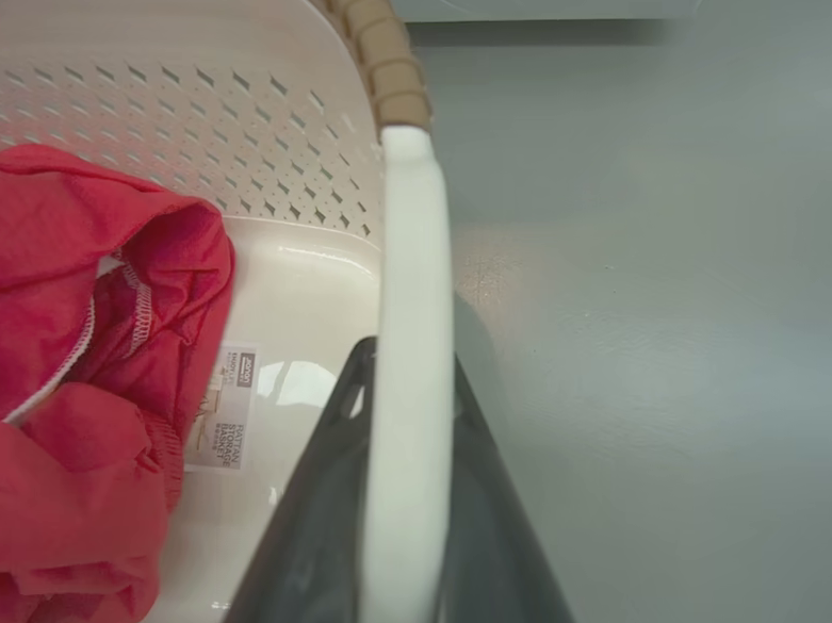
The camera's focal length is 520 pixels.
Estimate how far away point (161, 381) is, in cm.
21.2
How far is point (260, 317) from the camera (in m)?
0.23
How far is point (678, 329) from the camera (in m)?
0.21
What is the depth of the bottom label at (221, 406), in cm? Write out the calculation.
Actual size ≈ 5.3 cm
Endpoints: (212, 469), (231, 345)
Size in pixels = sqrt((231 - 212)^2 + (469 - 345)^2) = 125 px
Depth = focal length * actual size / size in pixels = 520 * 5.3 / 125 = 22.0 cm
